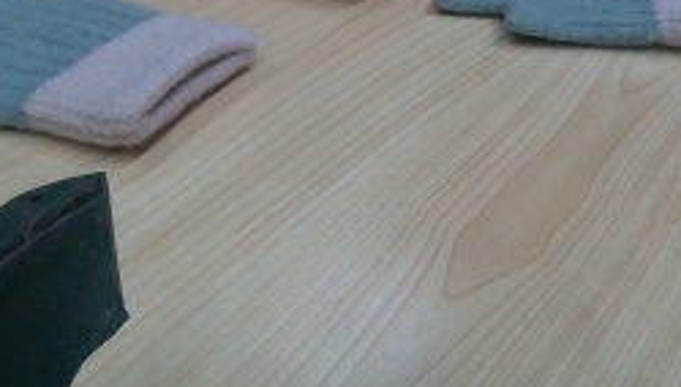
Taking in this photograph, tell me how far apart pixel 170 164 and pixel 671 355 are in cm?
16.0

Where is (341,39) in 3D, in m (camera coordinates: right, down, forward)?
(0.001, -0.071, 0.270)

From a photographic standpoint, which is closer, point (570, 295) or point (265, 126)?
point (570, 295)

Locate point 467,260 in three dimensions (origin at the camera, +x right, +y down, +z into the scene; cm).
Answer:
(3.6, 1.9, 16.8)

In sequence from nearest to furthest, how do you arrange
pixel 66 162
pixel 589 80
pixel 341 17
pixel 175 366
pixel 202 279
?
pixel 175 366 < pixel 202 279 < pixel 66 162 < pixel 589 80 < pixel 341 17

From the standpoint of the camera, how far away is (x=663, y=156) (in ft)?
0.65

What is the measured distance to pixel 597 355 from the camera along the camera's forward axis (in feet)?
0.47

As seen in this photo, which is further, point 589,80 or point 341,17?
point 341,17

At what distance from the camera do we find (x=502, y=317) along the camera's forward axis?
0.15 metres

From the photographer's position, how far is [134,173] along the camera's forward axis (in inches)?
7.98

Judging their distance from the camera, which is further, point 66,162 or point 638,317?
point 66,162

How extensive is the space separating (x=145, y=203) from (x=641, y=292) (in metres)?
0.15

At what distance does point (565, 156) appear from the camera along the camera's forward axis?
20.1 cm

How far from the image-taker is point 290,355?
14.7 cm

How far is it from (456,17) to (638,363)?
0.627 ft

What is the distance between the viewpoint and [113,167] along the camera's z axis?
0.672ft

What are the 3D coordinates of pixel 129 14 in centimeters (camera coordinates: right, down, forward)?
(-9.8, -8.3, 27.3)

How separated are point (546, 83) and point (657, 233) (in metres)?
0.09

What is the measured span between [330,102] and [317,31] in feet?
0.20

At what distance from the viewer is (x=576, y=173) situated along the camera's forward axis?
0.638 feet

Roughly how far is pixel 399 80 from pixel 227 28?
75mm

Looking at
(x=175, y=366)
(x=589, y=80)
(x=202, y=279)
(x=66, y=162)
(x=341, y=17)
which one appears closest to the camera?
(x=175, y=366)

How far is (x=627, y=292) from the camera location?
0.515 ft
